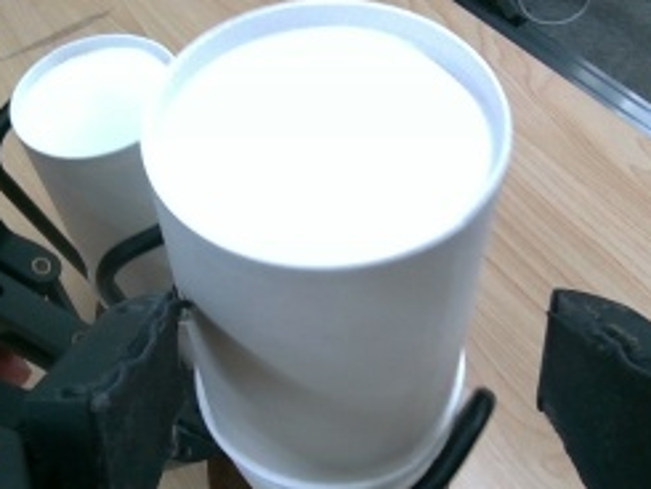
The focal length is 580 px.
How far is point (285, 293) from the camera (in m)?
0.091
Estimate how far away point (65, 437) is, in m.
0.066
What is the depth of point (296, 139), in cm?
10.1
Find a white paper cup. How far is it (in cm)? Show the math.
Pixel: (83, 97)
Edge pixels: (75, 246), (95, 37)
Apparent size = √((95 − 75)² + (246 − 37)²) = 210 px
Physical size ≈ 7.0 cm
Distance = focal length × physical size ÷ apparent size = 580 × 7.0 ÷ 210 = 19.3 cm
